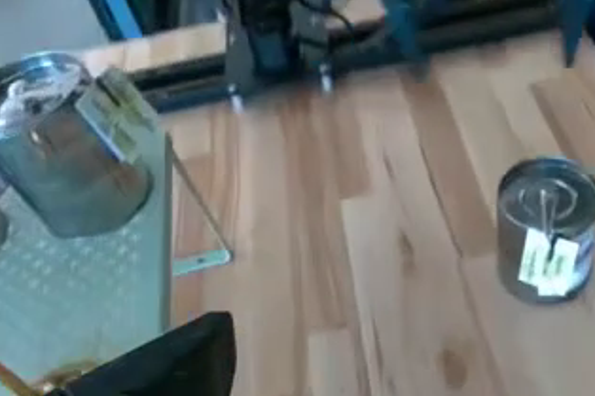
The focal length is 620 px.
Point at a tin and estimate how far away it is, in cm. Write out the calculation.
Pixel: (550, 196)
Edge pixels: (549, 158), (549, 302)
Span in pixels = 302 - 158 = 144 px
True span ≈ 11.2 cm
Distance from the camera = focal length × true span / span in pixels = 620 × 11.2 / 144 = 48.2 cm
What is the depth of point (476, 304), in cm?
51.1
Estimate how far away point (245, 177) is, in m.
0.650
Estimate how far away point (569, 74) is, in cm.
69.2
